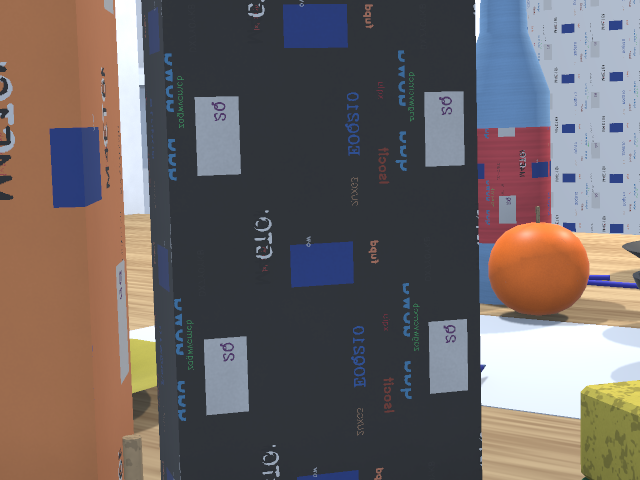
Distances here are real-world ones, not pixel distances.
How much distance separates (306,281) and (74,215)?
0.071m

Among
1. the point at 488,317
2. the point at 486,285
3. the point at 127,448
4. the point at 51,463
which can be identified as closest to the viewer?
the point at 127,448

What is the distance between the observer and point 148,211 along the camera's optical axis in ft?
6.535

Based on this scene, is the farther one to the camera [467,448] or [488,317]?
[488,317]

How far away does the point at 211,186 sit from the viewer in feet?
1.068

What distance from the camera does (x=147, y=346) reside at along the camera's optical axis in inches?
23.97

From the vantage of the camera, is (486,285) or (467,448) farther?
(486,285)

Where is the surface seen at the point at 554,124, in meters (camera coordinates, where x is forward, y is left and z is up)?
(4.257, -0.814, 0.401)

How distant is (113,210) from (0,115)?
72 millimetres

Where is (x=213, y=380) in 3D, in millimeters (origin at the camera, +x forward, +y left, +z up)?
(330, 29, -38)

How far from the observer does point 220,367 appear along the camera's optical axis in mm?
331

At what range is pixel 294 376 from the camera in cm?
33.7

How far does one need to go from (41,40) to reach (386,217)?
109 millimetres

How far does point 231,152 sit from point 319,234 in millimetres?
33

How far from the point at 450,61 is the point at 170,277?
0.321 feet

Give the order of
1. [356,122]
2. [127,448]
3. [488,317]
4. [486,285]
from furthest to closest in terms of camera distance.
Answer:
[486,285] > [488,317] > [356,122] > [127,448]

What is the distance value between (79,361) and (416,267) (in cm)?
10.1

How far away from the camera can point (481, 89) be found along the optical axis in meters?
0.794

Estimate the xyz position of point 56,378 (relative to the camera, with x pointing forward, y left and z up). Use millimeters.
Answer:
(356, 76, -40)

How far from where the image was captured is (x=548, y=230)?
2.414ft

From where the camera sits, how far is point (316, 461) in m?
0.341

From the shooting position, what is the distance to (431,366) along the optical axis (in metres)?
0.348
